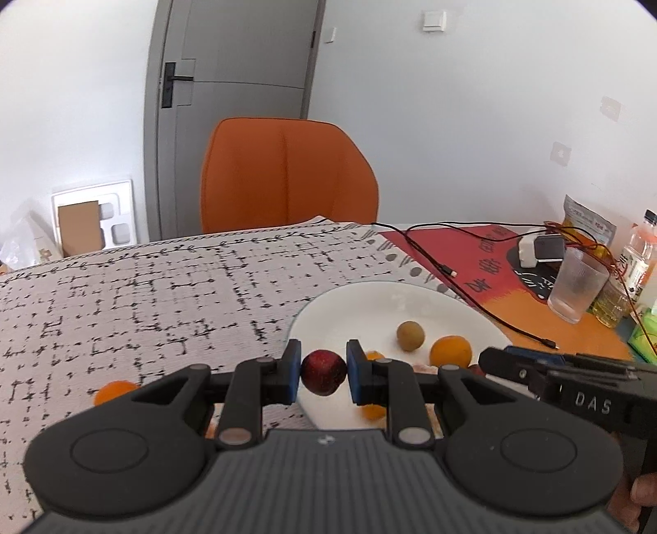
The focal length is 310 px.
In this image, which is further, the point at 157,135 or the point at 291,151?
the point at 157,135

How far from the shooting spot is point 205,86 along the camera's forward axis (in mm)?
1207

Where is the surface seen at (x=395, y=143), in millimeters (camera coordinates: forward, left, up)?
(1070, -265, 495)

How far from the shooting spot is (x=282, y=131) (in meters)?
0.706

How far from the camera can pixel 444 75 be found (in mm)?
796

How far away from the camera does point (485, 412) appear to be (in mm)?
63

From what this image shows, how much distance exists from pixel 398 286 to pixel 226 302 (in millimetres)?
173

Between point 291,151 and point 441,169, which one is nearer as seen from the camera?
point 291,151

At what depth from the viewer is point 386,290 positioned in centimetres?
29.8

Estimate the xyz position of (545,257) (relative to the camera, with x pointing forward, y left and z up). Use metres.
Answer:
(0.485, -0.430, 0.033)

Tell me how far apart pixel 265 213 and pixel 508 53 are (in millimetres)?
831

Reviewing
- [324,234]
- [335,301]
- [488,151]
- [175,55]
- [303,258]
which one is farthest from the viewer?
[175,55]

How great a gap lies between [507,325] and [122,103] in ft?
5.358

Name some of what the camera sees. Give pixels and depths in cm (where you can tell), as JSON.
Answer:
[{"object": "orange chair", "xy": [286, 176], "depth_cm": 73.1}, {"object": "small orange", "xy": [114, 390]}, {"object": "white plate", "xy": [370, 292], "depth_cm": 29.3}, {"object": "patterned white cloth", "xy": [163, 295], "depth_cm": 28.5}, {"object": "black cable", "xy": [451, 272]}, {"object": "brownish-green round fruit", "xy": [410, 335], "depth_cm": 26.1}]

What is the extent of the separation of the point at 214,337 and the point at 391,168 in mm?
1047

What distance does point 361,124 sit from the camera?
1208mm

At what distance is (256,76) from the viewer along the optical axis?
51.38 inches

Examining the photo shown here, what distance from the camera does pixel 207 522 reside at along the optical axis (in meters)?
0.034
